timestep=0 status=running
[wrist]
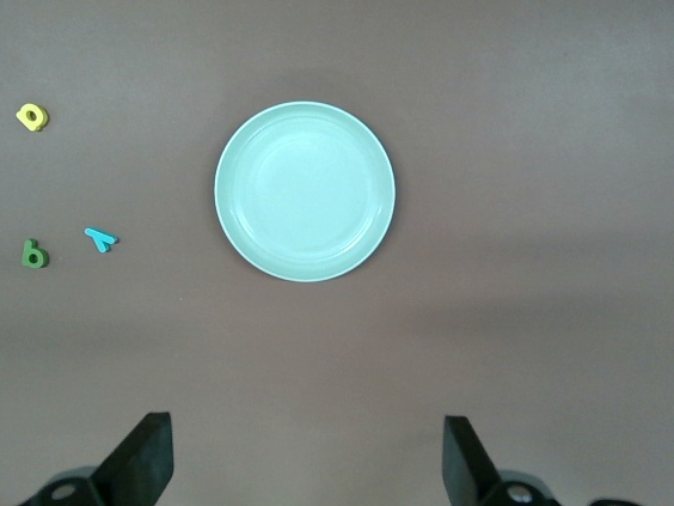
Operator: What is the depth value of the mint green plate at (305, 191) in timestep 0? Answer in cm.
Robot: Somewhere near 53.1 centimeters.
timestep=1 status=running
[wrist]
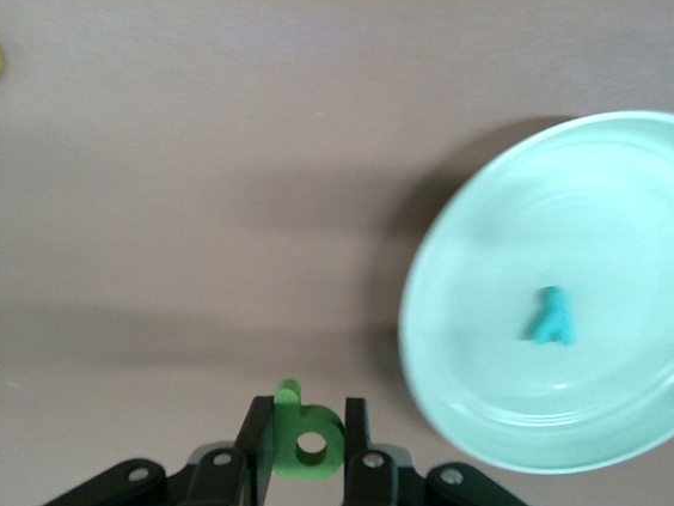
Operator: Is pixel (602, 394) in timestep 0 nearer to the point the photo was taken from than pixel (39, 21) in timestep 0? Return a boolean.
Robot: false
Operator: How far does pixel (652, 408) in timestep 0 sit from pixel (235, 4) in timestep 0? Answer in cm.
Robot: It's about 71.2 centimeters.
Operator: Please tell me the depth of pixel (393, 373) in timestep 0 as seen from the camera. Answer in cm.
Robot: It's 58.4 centimeters away.
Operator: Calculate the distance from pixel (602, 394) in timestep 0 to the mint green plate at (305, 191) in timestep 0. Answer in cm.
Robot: Estimated: 46.4 centimeters.
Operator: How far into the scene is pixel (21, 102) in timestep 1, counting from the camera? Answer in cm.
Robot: About 20.4 centimeters.
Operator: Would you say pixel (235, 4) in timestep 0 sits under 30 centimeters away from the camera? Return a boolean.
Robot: false
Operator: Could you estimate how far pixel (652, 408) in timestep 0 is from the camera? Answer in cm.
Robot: Approximately 59.8 centimeters.
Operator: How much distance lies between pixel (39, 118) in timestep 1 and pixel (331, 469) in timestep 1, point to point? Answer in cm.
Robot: Around 19.4 centimeters, point to point.
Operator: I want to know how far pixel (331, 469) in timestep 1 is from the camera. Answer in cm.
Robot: Looks like 14.5 centimeters.
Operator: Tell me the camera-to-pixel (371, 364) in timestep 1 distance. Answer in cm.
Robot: That's 25.7 centimeters.
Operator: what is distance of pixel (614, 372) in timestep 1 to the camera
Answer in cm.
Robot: 26.8 centimeters from the camera.
